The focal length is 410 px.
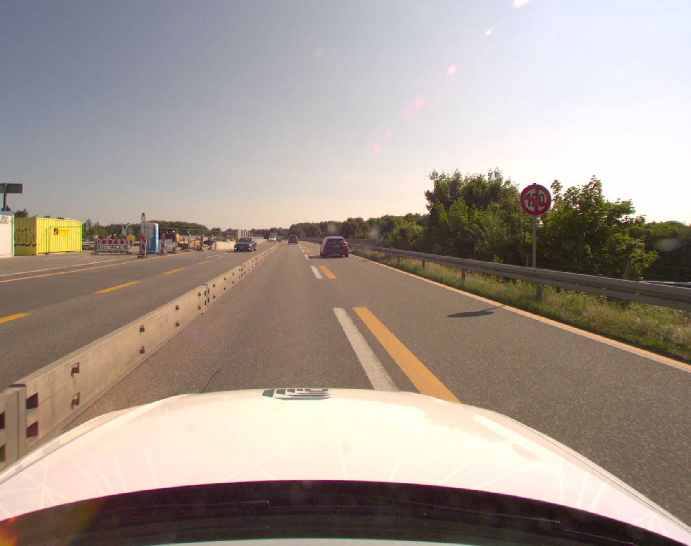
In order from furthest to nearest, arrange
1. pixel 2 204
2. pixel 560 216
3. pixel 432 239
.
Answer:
pixel 2 204
pixel 432 239
pixel 560 216

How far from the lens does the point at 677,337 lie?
21.1 ft

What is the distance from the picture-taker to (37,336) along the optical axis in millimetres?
5929

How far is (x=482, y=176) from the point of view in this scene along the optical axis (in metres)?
28.2

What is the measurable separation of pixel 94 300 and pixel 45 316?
1.94m

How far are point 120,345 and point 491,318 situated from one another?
246 inches

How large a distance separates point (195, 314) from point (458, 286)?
800cm

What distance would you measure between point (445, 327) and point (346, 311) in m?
2.11

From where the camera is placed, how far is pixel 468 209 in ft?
88.5

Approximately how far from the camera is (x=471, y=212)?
89.0 feet

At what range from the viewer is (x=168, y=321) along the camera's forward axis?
5.76 meters

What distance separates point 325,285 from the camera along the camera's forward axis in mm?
12438

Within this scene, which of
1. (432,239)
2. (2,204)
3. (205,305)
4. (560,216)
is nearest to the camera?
(205,305)

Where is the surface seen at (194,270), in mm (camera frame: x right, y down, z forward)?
(-7065, -116, 18107)

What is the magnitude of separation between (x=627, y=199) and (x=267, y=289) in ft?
49.2

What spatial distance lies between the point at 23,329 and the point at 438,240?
20.9m

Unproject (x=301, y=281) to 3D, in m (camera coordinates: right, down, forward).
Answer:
(-1.58, 0.28, 13.73)

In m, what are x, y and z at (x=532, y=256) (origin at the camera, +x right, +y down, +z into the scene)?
(6.96, -0.70, 16.60)

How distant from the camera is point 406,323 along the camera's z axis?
7.42 m

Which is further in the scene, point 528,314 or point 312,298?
point 312,298

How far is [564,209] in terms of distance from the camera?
16048mm

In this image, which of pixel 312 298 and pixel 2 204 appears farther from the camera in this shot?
pixel 2 204

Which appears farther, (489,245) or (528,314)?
(489,245)
